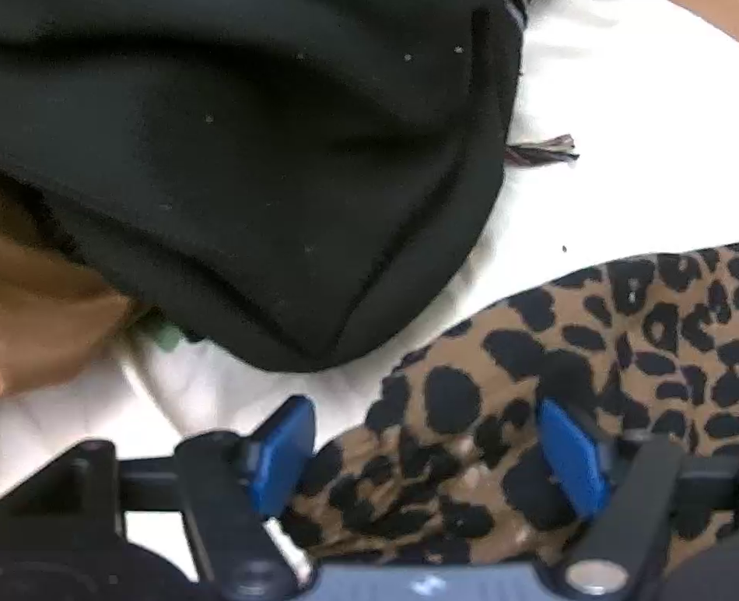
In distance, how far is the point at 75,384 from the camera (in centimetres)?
21.0

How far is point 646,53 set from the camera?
316mm

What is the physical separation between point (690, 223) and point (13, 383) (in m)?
0.317

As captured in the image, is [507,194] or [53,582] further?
[507,194]

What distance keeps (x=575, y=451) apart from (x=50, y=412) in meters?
0.195

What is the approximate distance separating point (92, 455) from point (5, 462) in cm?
15.2

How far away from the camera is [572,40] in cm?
31.0

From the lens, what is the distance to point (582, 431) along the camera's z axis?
108 mm

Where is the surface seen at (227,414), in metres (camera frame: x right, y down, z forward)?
(-0.054, 0.043, 0.212)

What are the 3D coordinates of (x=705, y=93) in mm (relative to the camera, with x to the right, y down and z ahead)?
(214, -130, 310)

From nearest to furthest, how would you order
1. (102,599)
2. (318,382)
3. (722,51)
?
(102,599) → (318,382) → (722,51)

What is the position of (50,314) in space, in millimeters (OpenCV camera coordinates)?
(-117, 7, 190)

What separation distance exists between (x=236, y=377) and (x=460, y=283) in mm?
100

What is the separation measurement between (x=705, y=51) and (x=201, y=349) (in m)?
0.368

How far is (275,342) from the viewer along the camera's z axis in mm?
199

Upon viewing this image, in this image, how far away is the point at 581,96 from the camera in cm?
29.3

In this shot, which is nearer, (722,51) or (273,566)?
(273,566)

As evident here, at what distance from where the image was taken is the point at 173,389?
0.213m

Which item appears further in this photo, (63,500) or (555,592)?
(63,500)

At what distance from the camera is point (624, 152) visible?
0.281 metres

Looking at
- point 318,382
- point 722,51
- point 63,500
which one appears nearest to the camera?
point 63,500

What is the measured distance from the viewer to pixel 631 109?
29.5 cm

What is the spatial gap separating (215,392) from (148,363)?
0.030 meters
